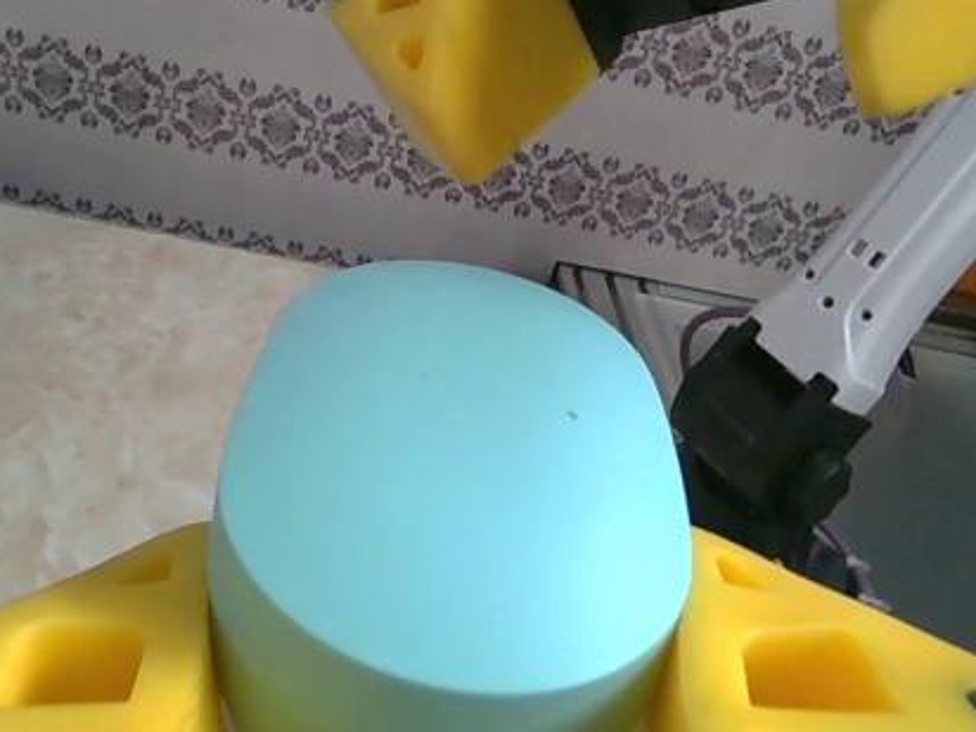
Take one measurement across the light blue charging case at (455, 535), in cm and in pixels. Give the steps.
Physical size ≈ 3.8 cm
Endpoints: (212, 535), (688, 535)
Size in pixels = 688 - 212 = 476 px
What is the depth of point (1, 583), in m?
0.428
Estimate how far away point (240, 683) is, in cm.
7.0
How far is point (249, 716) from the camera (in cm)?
7.1
